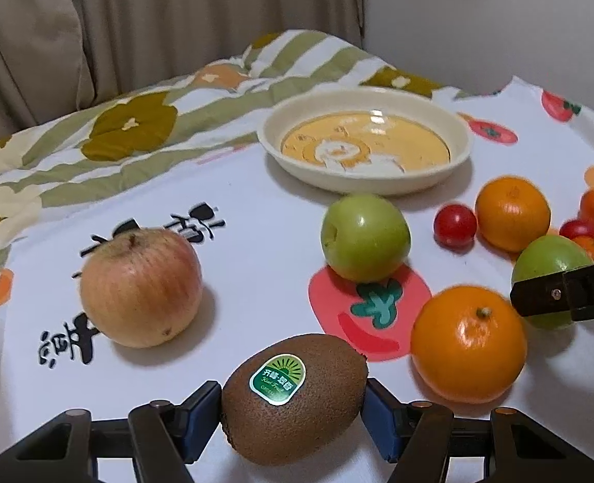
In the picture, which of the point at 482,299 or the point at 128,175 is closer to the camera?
the point at 482,299

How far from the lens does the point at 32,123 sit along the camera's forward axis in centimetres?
100.0

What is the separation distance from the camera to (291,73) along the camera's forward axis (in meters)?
1.076

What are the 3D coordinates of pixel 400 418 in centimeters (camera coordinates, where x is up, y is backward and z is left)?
(-5.0, -10.0, -3.0)

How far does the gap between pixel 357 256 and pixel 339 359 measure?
8.8cm

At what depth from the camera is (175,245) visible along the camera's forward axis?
200mm

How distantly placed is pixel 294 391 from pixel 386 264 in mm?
117

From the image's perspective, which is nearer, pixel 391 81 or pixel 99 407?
pixel 99 407

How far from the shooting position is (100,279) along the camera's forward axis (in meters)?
0.180

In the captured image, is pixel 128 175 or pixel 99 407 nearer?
pixel 99 407

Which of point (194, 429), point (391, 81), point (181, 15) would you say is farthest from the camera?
point (181, 15)

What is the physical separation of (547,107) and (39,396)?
2.126ft

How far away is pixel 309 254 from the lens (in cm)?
26.5

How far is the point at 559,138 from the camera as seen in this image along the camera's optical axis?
0.396 m

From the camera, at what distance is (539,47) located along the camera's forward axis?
76.2 centimetres

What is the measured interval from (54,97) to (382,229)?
3.897 feet

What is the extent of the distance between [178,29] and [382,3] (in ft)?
2.389

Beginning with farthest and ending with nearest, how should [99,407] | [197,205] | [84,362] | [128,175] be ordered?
1. [128,175]
2. [197,205]
3. [84,362]
4. [99,407]

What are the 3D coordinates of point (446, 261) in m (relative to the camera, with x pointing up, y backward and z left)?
(-0.011, -0.251, -0.103)

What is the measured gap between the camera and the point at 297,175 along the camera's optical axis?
30.3 cm

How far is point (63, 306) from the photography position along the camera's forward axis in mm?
247

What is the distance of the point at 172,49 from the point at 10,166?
0.664m

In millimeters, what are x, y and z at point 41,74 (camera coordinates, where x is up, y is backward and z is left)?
(543, -899, 756)
